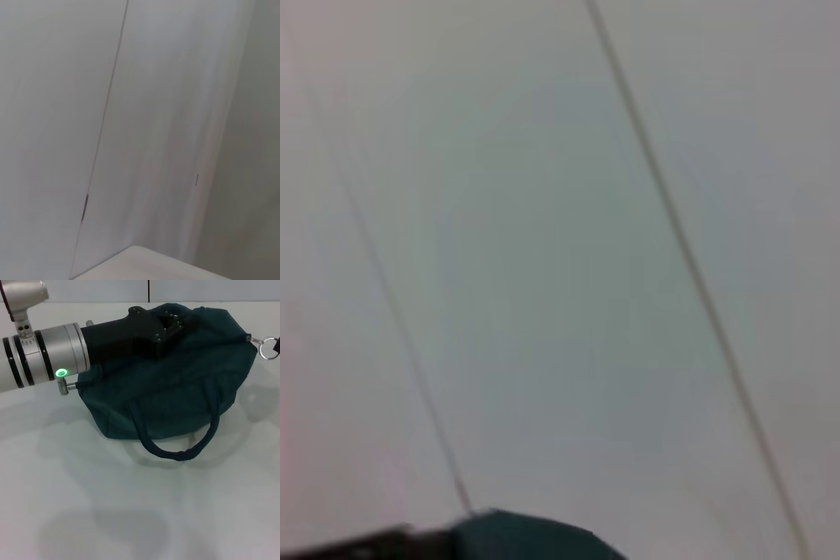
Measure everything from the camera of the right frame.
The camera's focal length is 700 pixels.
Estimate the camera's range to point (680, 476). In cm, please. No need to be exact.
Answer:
51
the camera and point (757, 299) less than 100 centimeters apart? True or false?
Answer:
True.
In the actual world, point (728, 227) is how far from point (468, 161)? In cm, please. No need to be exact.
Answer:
23
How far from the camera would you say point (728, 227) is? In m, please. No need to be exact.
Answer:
0.45
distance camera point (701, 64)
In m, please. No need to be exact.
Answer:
0.44
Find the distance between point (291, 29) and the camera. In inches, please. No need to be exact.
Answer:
28
